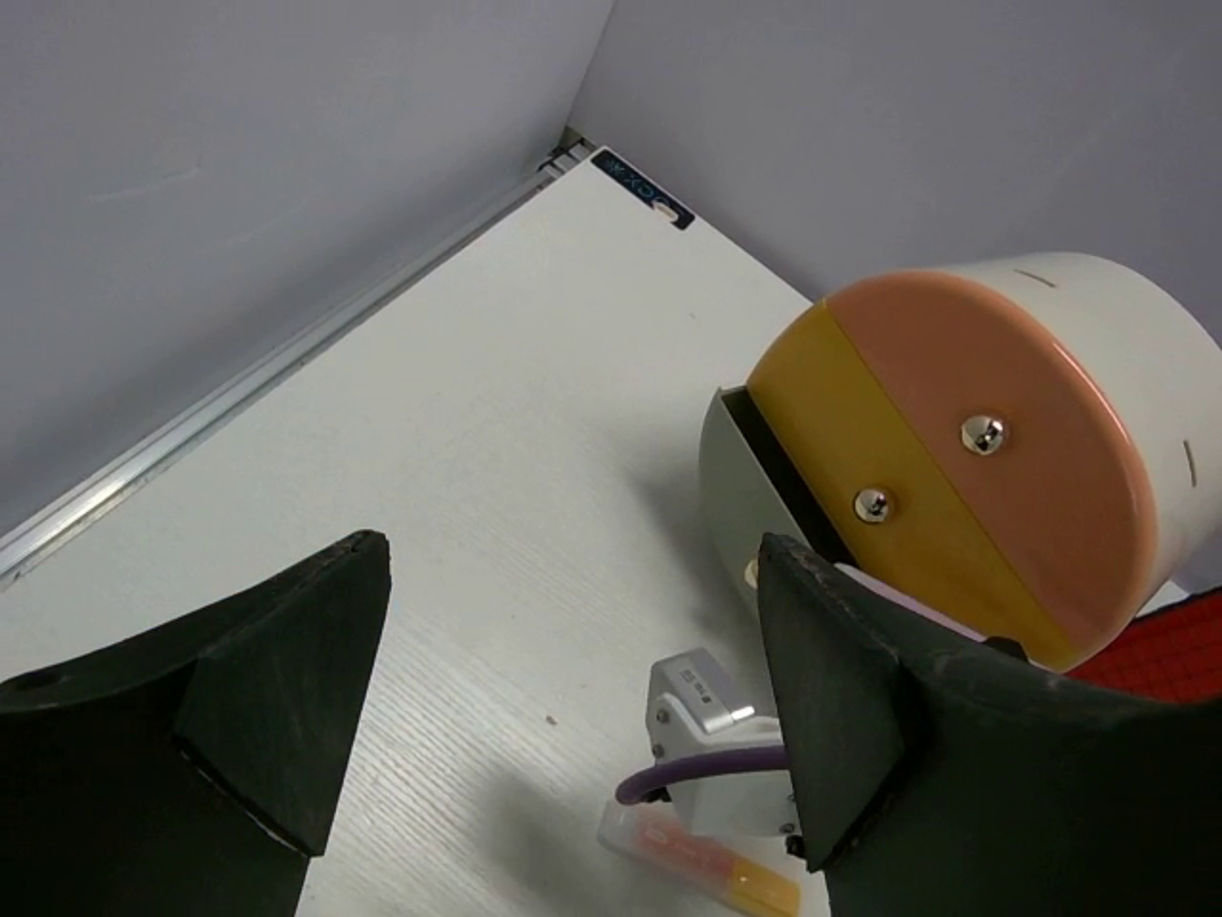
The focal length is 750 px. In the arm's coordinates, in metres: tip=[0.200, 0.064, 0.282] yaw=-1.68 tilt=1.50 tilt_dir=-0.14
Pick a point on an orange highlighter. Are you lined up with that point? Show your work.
Orange highlighter: pixel (646, 835)
Spot straight below the gripper: (353, 801)
Offset right in the image ≈ 0.151 m
Offset up in the image ≈ -0.006 m
Image right, in the arm's axes = (cos(yaw), sin(yaw)) = (cos(-1.68), sin(-1.68)) = (-0.109, -0.994)
Image up, in the arm's axes = (-sin(yaw), cos(yaw)) = (0.994, -0.109)
Move = offset right · image right + offset up · image up = 0.151 · (-0.109, -0.994) + (-0.006) · (0.994, -0.109) = (-0.022, -0.149) m
New position = tip + move = (0.200, 0.064) + (-0.022, -0.149) = (0.178, -0.085) m
Distance to move = √((-0.022)² + (-0.149)²) = 0.151 m
Lined up (within 0.02 m)? 0.151 ≥ 0.02, so no
